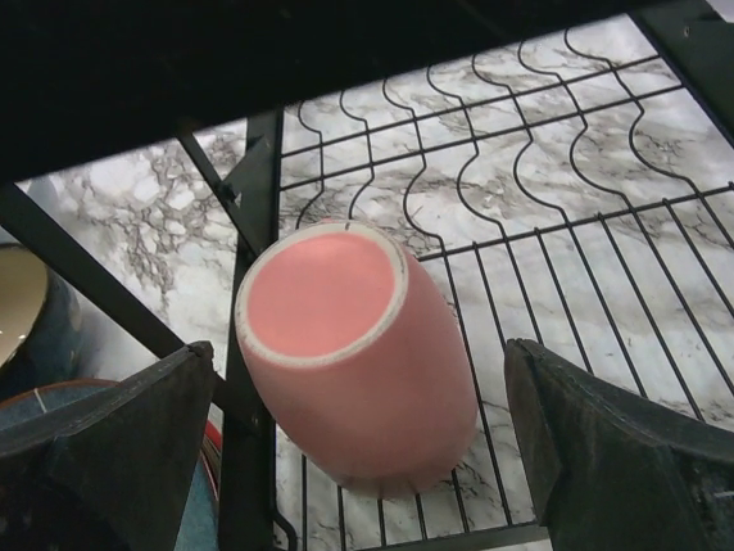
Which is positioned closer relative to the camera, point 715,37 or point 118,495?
point 118,495

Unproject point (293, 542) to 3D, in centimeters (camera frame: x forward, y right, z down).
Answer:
(23.5, -3.5, 12.7)

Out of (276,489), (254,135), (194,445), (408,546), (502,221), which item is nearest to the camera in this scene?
(194,445)

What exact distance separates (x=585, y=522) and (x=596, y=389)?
2.5 cm

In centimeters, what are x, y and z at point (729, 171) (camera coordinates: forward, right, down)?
(29.9, 22.2, -6.4)

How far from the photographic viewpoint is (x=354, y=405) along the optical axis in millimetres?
156

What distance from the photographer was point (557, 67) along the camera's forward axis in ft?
1.295

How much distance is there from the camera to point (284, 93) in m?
0.044

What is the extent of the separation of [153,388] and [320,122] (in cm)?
35.6

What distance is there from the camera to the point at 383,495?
0.687ft

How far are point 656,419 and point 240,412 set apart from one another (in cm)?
17.1

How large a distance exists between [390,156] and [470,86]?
9.5cm

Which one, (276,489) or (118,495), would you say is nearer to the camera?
(118,495)

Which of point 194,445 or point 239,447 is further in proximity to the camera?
point 239,447

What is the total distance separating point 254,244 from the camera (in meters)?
0.273

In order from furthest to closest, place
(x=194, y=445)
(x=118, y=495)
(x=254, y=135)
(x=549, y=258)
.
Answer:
(x=254, y=135)
(x=549, y=258)
(x=194, y=445)
(x=118, y=495)

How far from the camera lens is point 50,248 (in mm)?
131

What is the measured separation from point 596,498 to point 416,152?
31.8 cm

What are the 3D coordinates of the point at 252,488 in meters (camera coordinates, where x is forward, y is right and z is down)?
(0.213, -0.049, 0.091)

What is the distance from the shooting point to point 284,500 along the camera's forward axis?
0.829 feet

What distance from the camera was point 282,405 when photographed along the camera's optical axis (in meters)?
0.160

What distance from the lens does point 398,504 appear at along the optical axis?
0.782 feet

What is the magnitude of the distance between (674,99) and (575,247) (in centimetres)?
14.6
